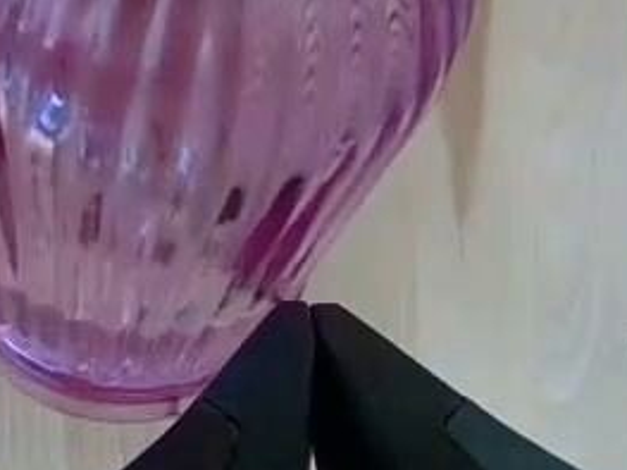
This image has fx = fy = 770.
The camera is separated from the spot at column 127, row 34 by 0.09 m.
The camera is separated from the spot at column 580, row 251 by 0.27 m.
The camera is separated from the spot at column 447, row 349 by 0.25 m.
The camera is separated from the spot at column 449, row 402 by 0.08 m.
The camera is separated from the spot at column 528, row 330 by 0.26 m.
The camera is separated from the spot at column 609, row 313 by 0.27 m.
